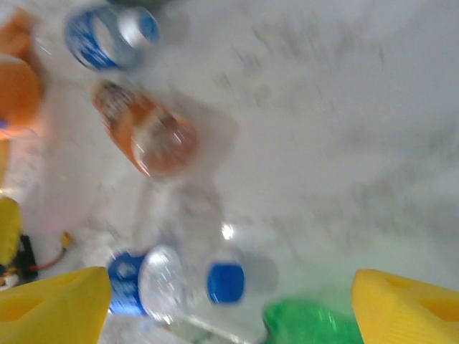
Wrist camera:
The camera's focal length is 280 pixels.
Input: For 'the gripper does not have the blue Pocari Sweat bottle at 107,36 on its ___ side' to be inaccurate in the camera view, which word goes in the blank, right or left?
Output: left
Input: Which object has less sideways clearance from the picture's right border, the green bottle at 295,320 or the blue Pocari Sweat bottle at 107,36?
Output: the green bottle
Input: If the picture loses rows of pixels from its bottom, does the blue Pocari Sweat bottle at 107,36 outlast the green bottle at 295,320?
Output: yes
